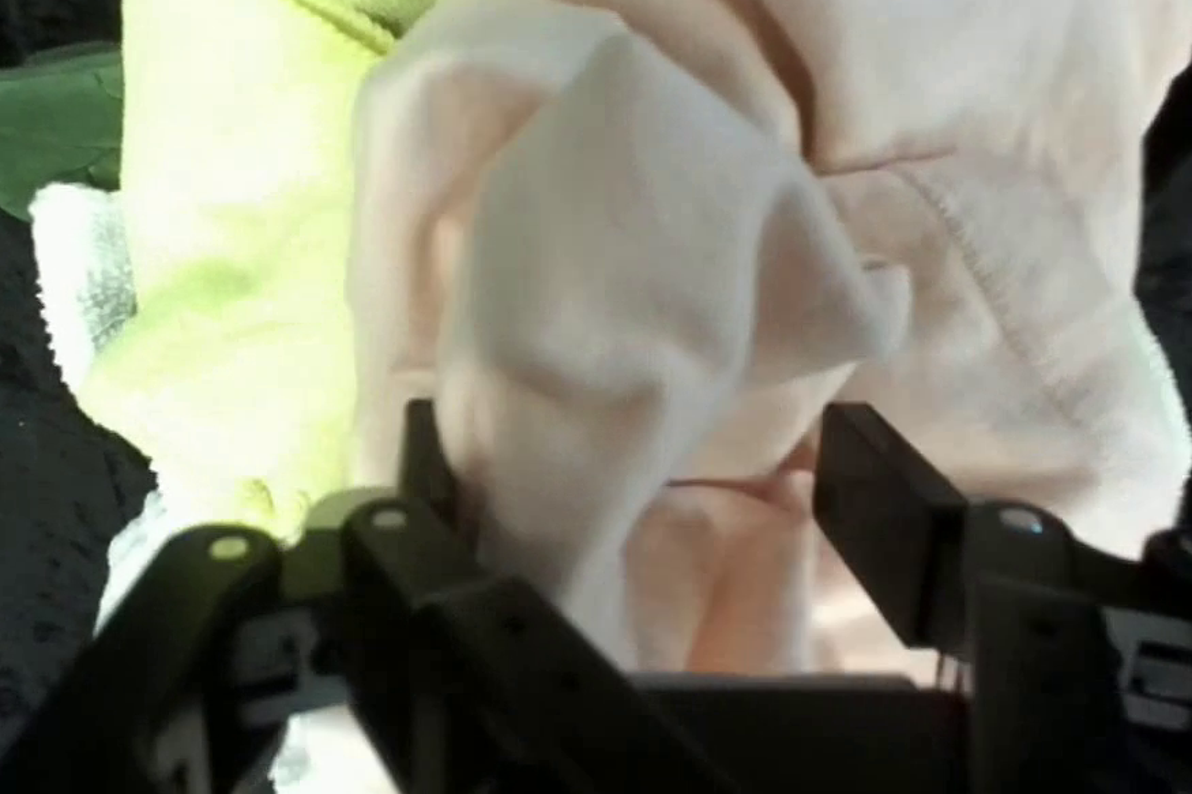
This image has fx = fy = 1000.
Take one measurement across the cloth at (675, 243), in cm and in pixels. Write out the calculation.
Actual span ≈ 14.0 cm
Endpoints: (356, 239), (1136, 251)
Span in pixels = √((1136 - 356)² + (251 - 239)²) = 780 px
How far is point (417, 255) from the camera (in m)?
0.160
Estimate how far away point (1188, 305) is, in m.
0.264
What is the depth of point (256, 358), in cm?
19.9
